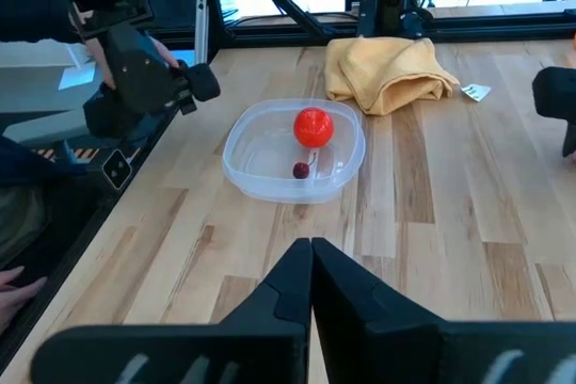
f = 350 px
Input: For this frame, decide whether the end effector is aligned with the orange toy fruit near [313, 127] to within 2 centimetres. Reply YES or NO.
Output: NO
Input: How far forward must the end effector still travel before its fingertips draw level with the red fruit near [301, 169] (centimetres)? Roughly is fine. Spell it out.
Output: thirty-four centimetres
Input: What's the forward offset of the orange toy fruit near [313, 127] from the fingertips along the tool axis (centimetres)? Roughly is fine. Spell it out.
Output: thirty-seven centimetres
